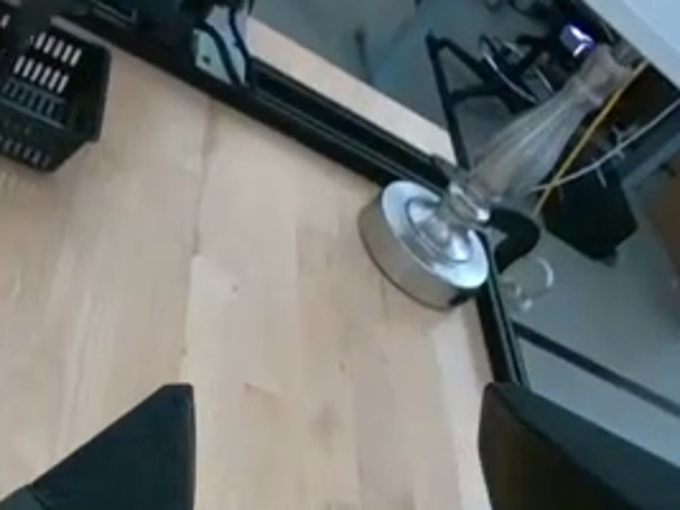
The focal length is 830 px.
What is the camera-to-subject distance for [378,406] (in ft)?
2.019

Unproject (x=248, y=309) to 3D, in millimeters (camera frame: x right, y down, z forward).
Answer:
(-68, 40, 594)

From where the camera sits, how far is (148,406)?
0.312 ft

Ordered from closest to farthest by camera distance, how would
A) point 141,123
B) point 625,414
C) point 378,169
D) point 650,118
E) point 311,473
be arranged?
point 311,473, point 141,123, point 378,169, point 625,414, point 650,118

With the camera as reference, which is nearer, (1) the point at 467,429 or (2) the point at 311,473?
(2) the point at 311,473

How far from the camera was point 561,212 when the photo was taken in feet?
10.245

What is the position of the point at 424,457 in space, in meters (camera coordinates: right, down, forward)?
(0.060, 0.148, 0.608)

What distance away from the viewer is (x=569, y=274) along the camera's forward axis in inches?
118.97

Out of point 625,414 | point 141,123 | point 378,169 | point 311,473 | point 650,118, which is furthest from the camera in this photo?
point 650,118

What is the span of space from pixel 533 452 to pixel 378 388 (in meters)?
0.544

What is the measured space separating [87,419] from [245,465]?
0.105 meters

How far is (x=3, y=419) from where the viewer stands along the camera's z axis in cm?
42.0

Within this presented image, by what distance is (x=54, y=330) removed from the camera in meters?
0.478

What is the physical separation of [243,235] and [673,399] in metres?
2.579

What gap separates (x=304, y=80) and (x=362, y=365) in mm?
343

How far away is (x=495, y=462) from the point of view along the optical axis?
4.00 inches

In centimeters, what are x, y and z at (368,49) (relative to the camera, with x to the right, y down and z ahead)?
(9.8, -78.7, 322.3)

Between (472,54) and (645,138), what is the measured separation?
748 mm

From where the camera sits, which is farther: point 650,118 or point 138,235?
point 650,118

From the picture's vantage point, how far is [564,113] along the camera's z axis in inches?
26.25

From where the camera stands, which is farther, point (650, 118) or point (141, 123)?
point (650, 118)

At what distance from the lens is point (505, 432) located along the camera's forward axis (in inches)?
3.89

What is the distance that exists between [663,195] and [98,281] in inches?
141.51
